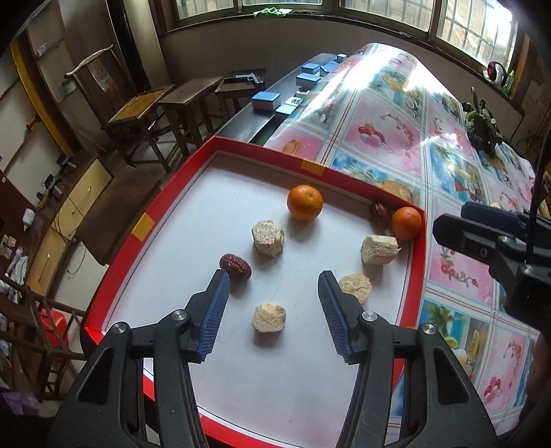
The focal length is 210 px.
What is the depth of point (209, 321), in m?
0.080
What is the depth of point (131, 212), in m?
0.598
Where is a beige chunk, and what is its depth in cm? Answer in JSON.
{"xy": [356, 285], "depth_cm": 15.9}
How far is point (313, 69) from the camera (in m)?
0.379
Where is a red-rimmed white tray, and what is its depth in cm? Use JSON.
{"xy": [282, 389], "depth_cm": 13.4}
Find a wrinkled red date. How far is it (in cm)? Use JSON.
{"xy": [234, 265], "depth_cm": 16.5}
